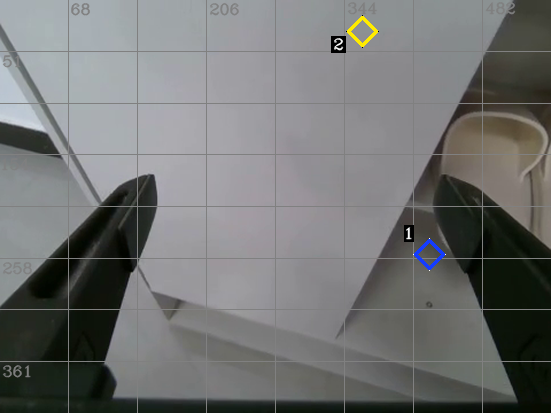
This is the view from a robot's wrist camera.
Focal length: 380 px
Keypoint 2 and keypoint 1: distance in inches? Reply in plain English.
19.8 inches

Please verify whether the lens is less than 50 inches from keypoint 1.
yes

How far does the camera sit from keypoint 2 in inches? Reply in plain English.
Approximately 7.5 inches.

